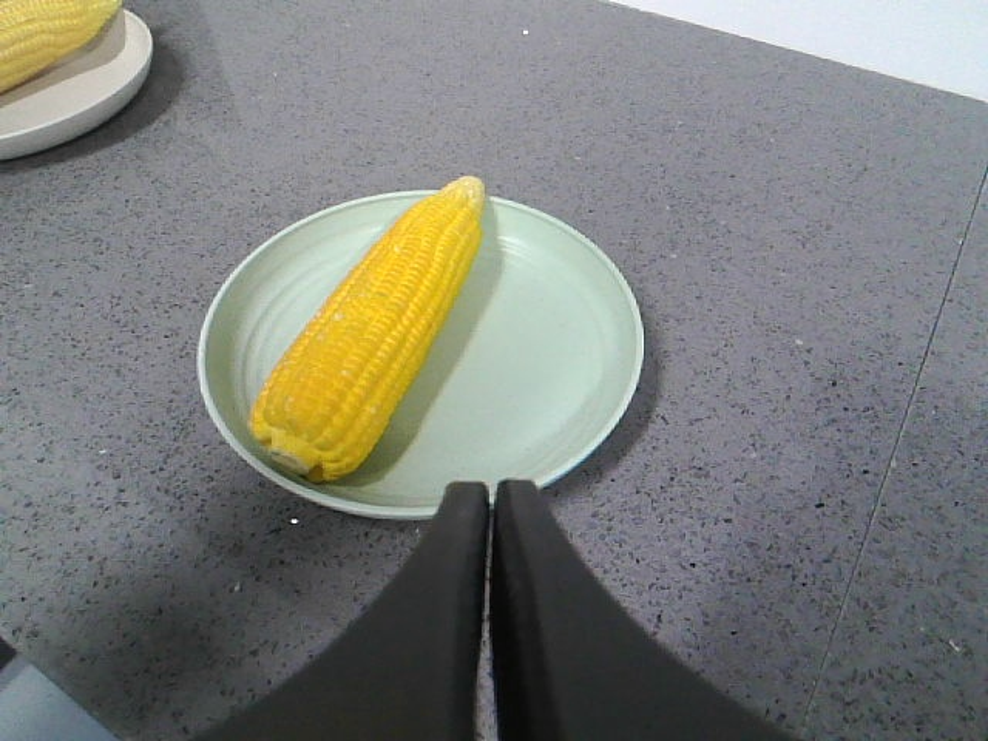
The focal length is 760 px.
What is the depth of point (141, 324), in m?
0.352
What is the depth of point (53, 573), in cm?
27.1
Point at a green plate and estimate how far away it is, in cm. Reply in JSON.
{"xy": [527, 382], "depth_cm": 32.3}
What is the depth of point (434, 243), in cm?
33.8
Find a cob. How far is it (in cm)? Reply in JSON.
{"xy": [331, 394], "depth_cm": 28.4}
